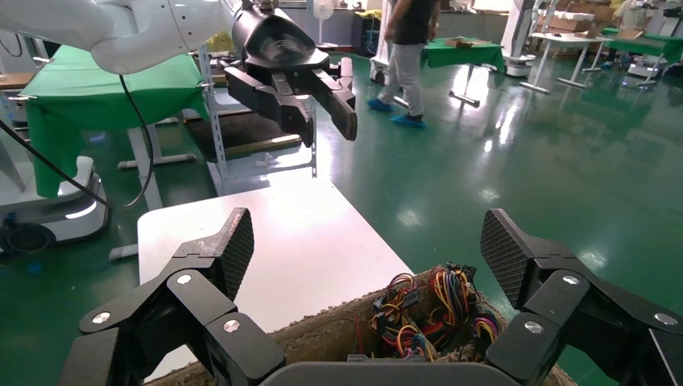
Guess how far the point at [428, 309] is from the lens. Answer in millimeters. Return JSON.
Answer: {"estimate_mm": 442}
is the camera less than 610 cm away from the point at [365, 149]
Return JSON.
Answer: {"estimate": true}
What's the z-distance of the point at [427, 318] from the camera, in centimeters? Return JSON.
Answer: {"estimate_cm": 44.1}
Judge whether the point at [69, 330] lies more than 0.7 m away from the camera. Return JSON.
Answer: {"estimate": true}
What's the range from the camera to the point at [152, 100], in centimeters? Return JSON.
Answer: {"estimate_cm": 129.4}
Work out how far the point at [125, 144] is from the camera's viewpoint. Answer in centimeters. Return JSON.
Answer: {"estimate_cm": 258.2}
